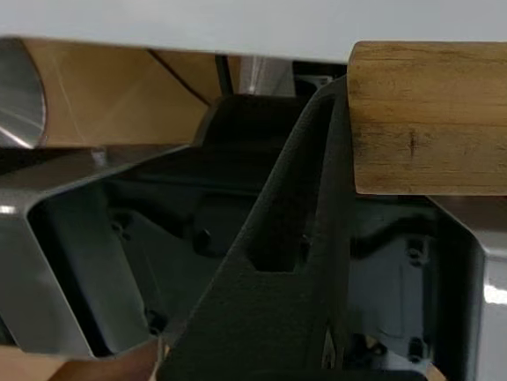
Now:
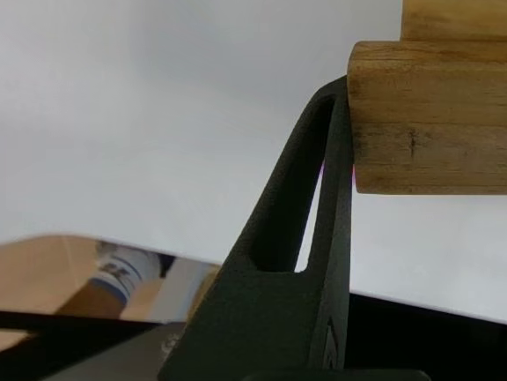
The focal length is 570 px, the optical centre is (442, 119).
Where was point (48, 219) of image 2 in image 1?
out of view
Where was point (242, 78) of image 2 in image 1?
out of view
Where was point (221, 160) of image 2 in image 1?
out of view
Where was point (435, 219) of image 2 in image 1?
out of view
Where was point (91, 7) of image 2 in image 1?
out of view
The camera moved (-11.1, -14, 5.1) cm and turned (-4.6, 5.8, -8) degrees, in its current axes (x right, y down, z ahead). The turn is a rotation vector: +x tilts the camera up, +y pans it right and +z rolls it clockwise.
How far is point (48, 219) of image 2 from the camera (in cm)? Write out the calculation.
Same point in image 1: out of view, so can't triangulate
Depth ≈ 20.8 cm
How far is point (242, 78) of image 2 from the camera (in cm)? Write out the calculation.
Same point in image 1: out of view, so can't triangulate
Depth ≈ 17.5 cm
